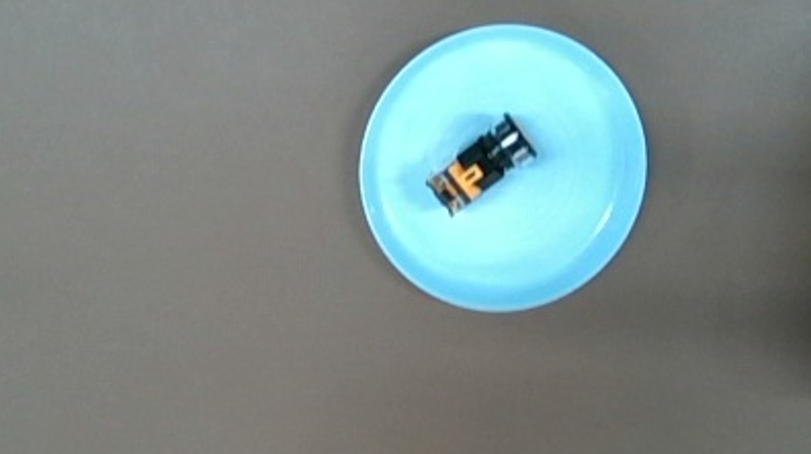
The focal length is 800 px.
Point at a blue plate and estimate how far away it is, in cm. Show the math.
Location: (541, 232)
Edges: (359, 167), (646, 167)
Apparent span = 646 - 359 = 287 px
Actual span ≈ 18.7 cm
Depth = focal length × actual span / apparent span = 800 × 18.7 / 287 = 52.1 cm
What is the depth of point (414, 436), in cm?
59.2
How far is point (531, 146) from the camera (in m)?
0.52
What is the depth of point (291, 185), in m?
0.54
